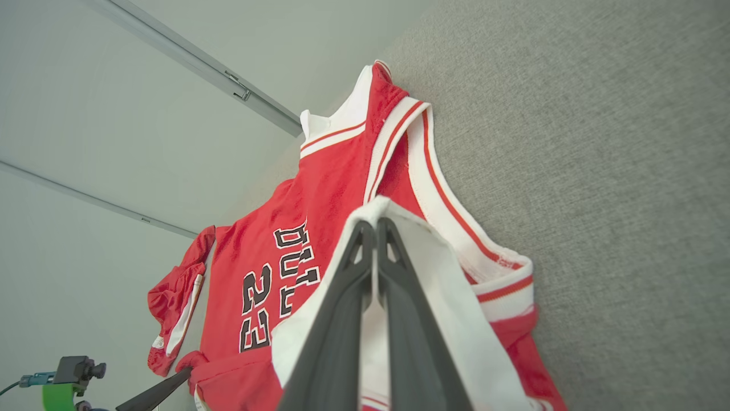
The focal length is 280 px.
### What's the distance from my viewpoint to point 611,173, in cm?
The distance from the camera to point 611,173 is 11.6 centimetres.

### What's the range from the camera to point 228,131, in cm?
Looking through the camera, point 228,131 is about 82.7 centimetres away.

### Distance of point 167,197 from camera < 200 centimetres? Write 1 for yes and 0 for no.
1

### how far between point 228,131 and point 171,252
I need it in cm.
The actual distance between point 228,131 and point 171,252 is close to 85.9 centimetres.

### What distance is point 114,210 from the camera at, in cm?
The depth of point 114,210 is 113.8 centimetres.

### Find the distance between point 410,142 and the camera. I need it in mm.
From where the picture was taken, point 410,142 is about 209 millimetres away.

